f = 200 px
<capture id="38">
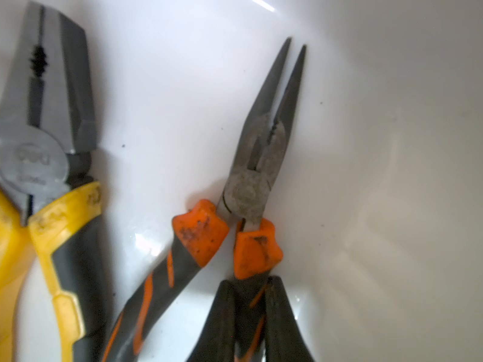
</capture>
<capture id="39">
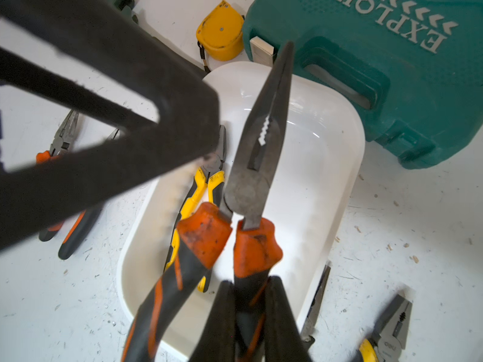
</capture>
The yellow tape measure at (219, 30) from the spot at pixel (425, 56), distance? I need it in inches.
8.8

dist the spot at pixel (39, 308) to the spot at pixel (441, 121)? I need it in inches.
18.7

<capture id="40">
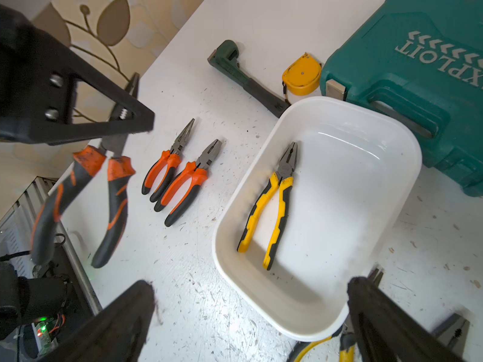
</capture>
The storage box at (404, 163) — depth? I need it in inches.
8.8

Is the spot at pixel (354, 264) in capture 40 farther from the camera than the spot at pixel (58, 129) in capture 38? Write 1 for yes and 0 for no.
1

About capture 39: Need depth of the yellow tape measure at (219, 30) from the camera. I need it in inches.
10.0

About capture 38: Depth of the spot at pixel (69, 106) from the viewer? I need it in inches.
2.5

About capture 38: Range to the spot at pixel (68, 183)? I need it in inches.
2.7

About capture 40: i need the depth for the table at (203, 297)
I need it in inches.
11.8

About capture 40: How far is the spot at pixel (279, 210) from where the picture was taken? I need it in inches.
11.2

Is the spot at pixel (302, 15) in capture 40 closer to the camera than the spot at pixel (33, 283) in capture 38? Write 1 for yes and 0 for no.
0

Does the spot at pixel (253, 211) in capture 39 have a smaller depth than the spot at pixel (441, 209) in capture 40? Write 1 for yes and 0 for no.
1

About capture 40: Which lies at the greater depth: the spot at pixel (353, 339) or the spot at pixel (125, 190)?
spot at pixel (353, 339)

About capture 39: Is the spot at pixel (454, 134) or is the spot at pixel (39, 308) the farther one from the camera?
spot at pixel (39, 308)

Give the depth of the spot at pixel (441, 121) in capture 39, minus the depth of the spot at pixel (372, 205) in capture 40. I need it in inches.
-3.5

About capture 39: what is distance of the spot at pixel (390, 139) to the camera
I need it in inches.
7.8

